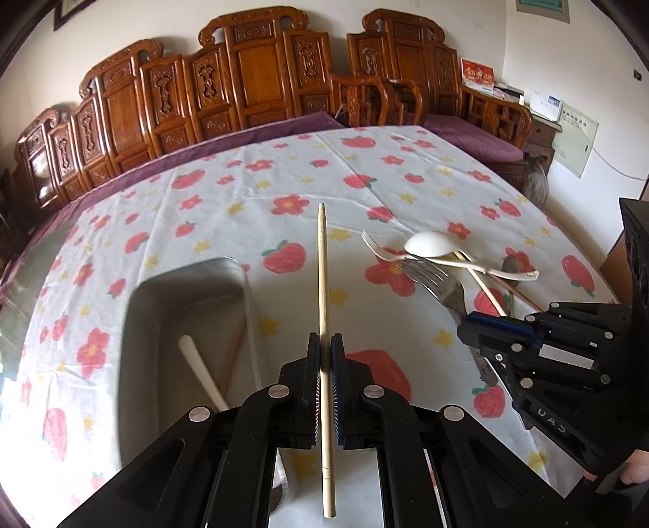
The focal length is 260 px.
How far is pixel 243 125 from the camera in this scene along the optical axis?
104.2 cm

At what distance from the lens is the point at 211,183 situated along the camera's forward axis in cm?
43.7

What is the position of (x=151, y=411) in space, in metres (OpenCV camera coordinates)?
(-0.150, 0.124, 0.156)

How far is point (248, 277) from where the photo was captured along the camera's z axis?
27.1 cm

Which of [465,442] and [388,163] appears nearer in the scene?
[465,442]

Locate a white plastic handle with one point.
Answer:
(200, 375)

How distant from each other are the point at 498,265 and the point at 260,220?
12.57 inches

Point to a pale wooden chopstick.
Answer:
(323,260)

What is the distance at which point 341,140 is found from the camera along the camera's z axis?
544 millimetres

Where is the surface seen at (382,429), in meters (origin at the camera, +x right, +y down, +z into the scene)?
(0.017, 0.047, 0.061)

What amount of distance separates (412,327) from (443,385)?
6.3 cm

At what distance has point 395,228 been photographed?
12.47 inches

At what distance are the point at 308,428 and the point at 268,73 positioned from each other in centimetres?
130.5

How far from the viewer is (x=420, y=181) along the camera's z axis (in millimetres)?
403

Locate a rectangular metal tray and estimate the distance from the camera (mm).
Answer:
[134, 310], 189 mm

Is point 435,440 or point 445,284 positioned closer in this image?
point 435,440

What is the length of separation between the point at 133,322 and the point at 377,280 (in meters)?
0.25

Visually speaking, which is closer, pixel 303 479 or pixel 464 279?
pixel 303 479

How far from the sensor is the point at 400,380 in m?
0.19

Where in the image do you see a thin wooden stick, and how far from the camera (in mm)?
[234, 348], 212 mm

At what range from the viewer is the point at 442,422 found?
0.196 ft
